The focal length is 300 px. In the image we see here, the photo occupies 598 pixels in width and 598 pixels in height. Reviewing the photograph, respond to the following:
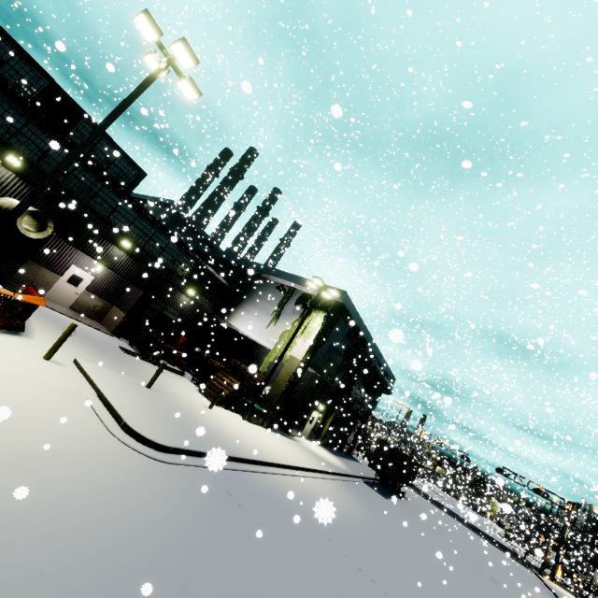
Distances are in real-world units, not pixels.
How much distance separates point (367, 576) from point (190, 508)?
19.2 feet

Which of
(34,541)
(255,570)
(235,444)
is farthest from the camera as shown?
(235,444)

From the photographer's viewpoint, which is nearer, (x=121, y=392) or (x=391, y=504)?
(x=121, y=392)

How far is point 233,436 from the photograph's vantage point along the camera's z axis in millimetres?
13047

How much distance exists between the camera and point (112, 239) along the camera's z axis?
1819cm

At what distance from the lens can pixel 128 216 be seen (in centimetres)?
1862

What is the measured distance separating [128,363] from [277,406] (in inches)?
368

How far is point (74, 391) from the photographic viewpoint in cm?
856

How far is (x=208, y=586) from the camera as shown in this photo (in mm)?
4828

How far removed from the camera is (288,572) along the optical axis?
6.48 metres

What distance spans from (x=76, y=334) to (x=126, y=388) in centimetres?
599

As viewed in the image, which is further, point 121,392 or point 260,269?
point 260,269

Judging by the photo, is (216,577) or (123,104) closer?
(216,577)

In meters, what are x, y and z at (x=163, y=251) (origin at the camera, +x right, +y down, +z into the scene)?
(-9.48, -3.31, 20.98)

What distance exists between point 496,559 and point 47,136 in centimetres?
4571

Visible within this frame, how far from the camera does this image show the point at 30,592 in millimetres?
3291

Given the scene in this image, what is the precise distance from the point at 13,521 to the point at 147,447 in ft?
13.6

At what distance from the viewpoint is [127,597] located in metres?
3.88

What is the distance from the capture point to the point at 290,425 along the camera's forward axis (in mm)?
22656

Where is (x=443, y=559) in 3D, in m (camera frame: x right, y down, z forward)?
(7.56, 13.63, 15.66)

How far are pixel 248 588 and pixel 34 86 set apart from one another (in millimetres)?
23818

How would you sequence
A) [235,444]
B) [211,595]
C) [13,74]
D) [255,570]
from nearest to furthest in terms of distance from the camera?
1. [211,595]
2. [255,570]
3. [235,444]
4. [13,74]

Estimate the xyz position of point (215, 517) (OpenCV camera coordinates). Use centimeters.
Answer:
(-192, 500, 685)
